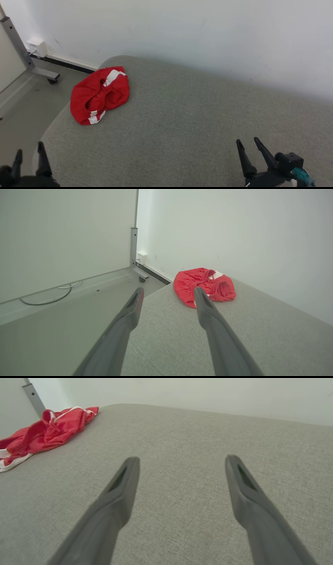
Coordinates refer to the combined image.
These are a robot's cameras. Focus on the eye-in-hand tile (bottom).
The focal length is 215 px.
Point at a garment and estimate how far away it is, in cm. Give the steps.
Pixel: (41, 436)
Edge pixels: (32, 423), (50, 450)
Size in the image = sqrt((50 - 32)^2 + (450 - 423)^2) = 32 px
Physical size ≈ 6.5 cm
Depth = focal length * physical size / size in the image = 215 * 6.5 / 32 = 43.7 cm
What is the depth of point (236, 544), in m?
0.19
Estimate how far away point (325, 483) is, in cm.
23.1
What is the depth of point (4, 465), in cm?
38.2
